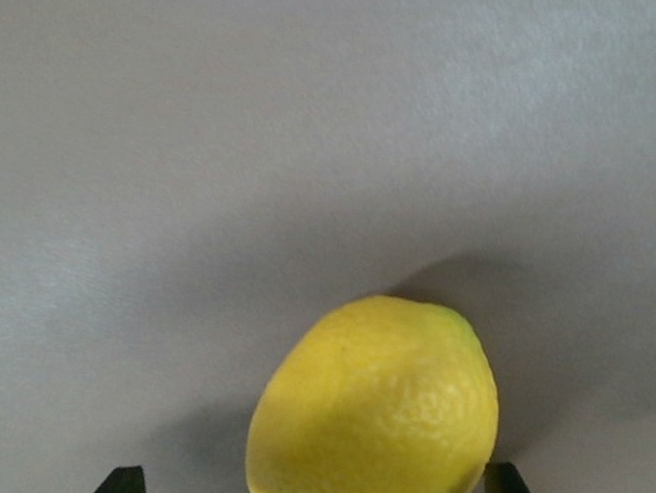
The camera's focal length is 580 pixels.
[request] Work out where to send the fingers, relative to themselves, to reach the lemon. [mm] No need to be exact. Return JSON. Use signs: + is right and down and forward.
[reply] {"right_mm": 15, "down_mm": -21, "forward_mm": -21}
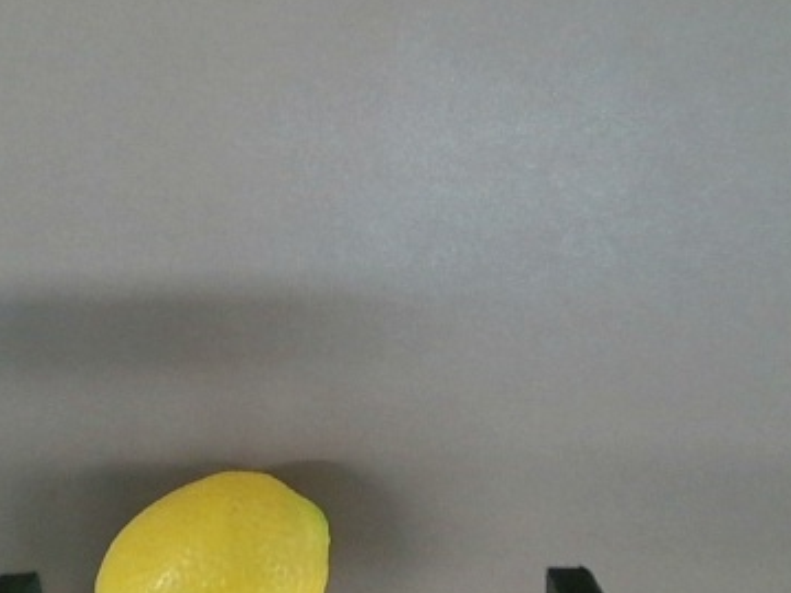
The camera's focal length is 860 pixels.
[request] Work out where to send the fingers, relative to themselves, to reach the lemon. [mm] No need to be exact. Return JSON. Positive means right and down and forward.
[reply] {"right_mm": -34, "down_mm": 50, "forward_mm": 98}
